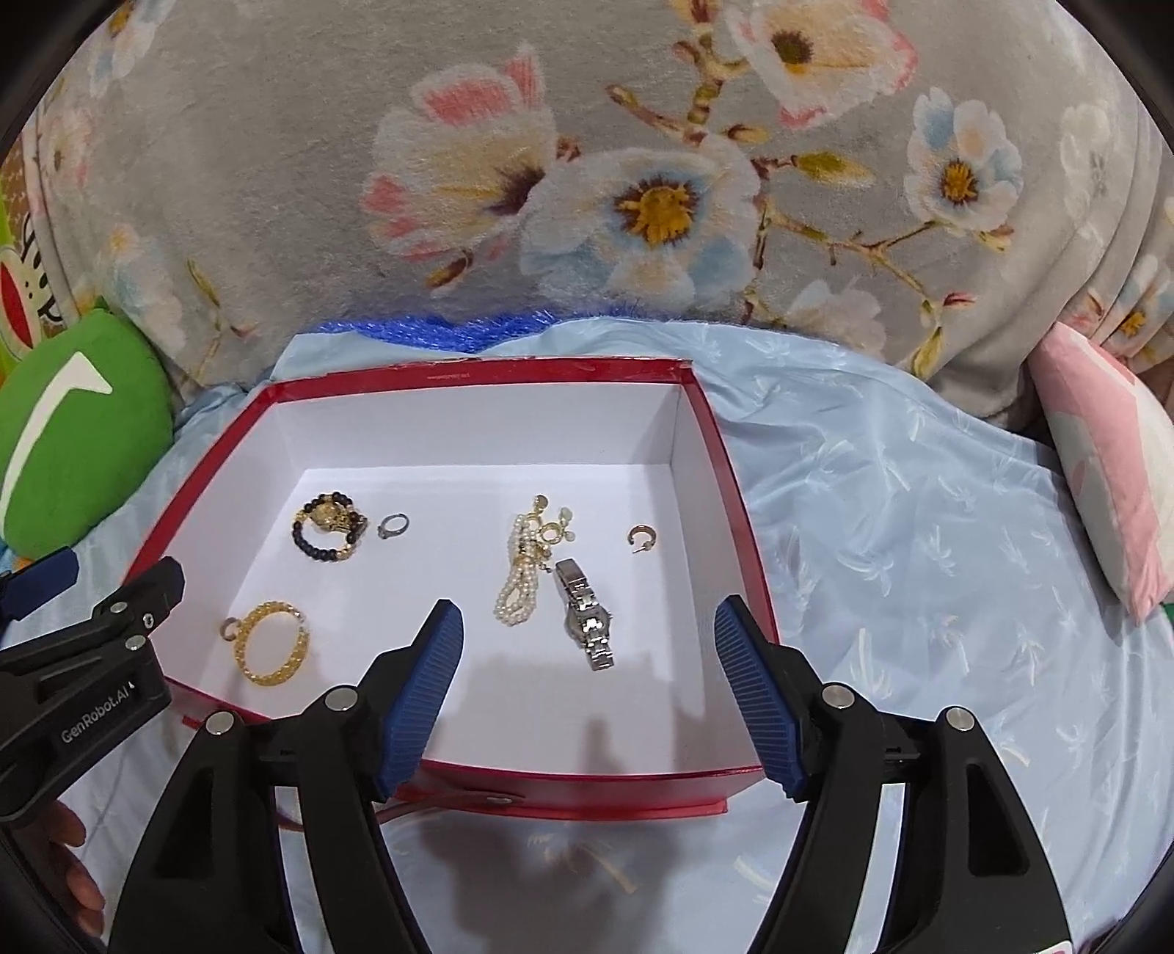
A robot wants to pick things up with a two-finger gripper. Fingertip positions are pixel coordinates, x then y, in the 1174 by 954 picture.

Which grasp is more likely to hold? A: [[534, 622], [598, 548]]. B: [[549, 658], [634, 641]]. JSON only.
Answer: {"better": "A", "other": "slips"}

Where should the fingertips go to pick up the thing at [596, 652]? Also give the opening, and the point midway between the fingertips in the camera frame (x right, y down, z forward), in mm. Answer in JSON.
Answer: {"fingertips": [[535, 622], [632, 594]], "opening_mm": 58, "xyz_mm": [-3, 64, 250]}

